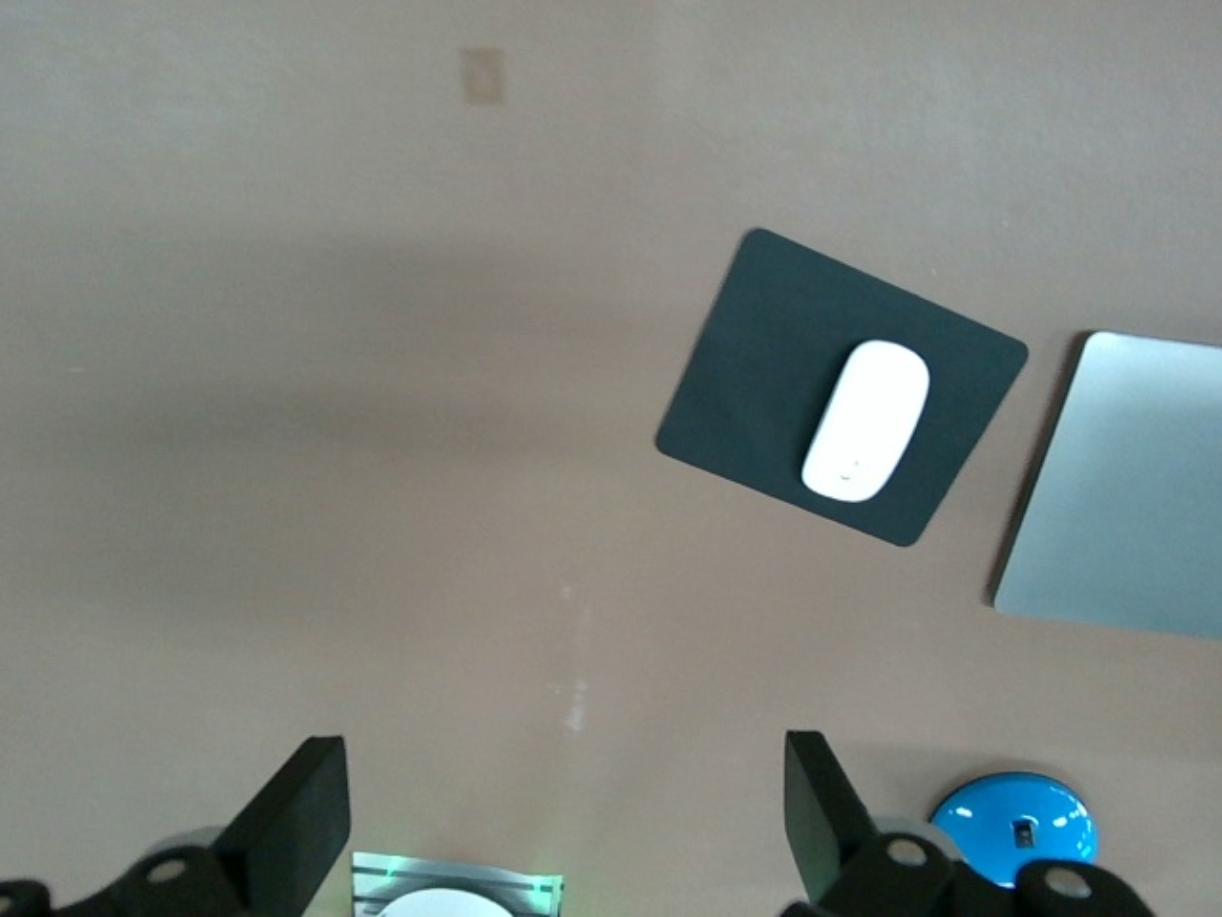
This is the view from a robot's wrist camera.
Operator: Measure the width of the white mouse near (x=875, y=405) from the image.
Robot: Around 61 mm.
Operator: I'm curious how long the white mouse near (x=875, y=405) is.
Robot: Around 108 mm.
